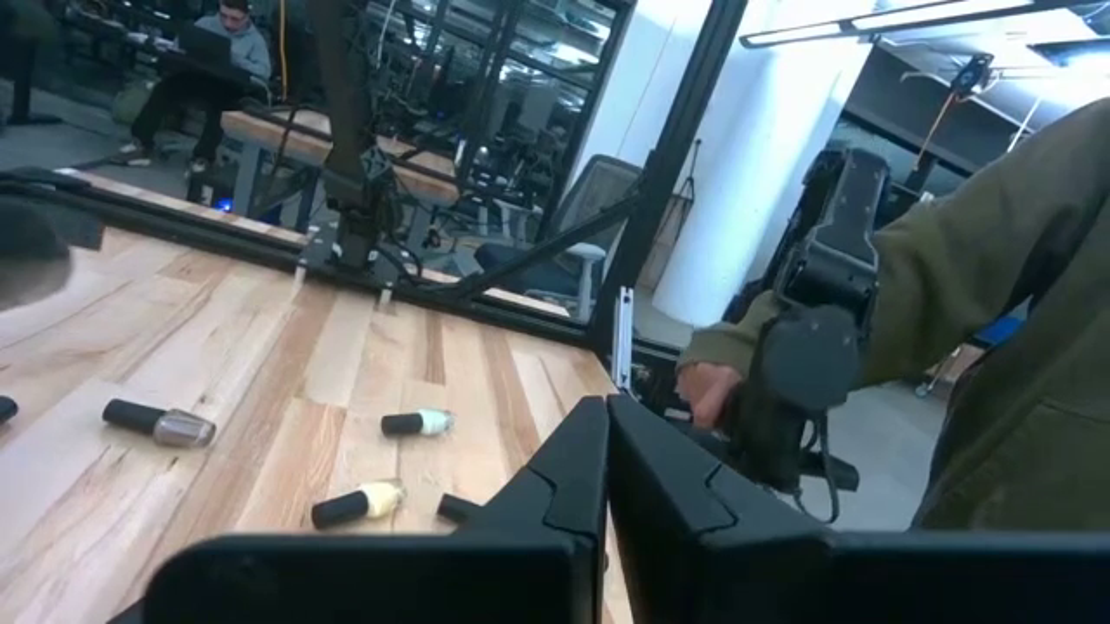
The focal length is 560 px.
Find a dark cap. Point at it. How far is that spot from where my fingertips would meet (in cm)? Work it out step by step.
Where the fingertips would meet: pixel (611, 415), depth ≈ 11.0 cm
Dark cap: pixel (132, 416), depth ≈ 36.0 cm
Ahead = object depth - fingertip depth = 36.0 - 11.0 = 25.0 cm
Right of the fingertips ≈ -28.6 cm
Down from the fingertips ≈ 4.5 cm
Total distance = sqrt(ahead^2 + right^2 + down^2) = sqrt(25.0^2 + (-28.6)^2 + 4.5^2) = 38.3 cm
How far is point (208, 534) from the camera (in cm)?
31.3
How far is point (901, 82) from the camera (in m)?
3.895
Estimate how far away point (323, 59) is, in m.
0.575
